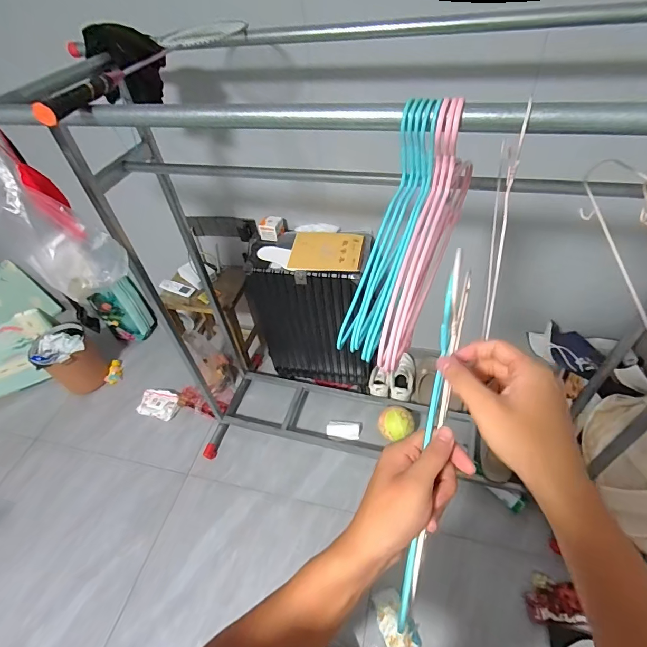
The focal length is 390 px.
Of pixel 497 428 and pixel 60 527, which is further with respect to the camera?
pixel 60 527

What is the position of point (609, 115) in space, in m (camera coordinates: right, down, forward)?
(0.298, -0.216, 0.405)

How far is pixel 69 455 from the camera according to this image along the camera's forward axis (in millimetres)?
1784

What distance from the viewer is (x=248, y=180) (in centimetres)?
151.8

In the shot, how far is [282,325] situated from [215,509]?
780 millimetres

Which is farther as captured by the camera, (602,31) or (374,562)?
(602,31)

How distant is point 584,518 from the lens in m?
0.27

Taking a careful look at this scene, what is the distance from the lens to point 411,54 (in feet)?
3.66

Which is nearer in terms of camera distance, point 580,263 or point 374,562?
point 374,562

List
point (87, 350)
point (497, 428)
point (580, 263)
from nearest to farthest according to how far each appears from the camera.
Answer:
point (497, 428) → point (580, 263) → point (87, 350)

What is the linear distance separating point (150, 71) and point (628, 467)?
163.9 cm

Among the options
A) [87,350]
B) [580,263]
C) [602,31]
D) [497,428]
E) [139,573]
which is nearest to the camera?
[497,428]

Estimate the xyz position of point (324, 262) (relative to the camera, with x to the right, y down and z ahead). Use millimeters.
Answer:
(3, -218, 1388)

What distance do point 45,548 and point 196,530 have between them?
0.61m

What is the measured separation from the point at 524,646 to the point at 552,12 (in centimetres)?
171.9

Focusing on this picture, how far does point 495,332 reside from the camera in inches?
57.26

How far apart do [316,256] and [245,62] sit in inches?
25.00

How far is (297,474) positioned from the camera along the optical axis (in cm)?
160.4

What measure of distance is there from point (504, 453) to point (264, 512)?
4.675ft

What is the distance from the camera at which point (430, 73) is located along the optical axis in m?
1.14

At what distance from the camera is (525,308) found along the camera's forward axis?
1398 millimetres

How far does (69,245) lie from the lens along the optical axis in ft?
2.94

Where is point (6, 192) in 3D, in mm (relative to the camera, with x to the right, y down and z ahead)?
(-617, -255, 755)
